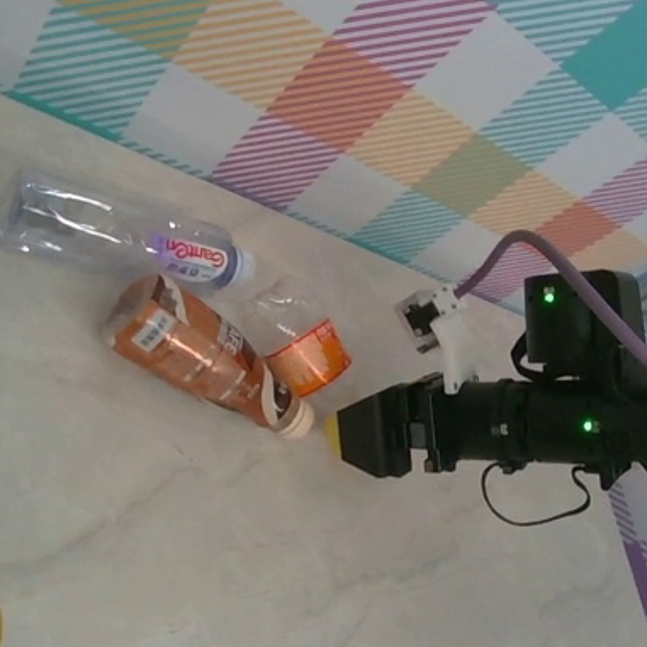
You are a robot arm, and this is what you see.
Gripper to the right of the blue-and-red bottle at [112, 236]? Answer yes or no.
=> yes
To place the brown bottle at [184, 338] at the blue-and-red bottle at [112, 236], would a person move it down or up in the picture?
=> up
How should the gripper move laterally to line up with the brown bottle at [184, 338]: to the right or to the left?
=> left
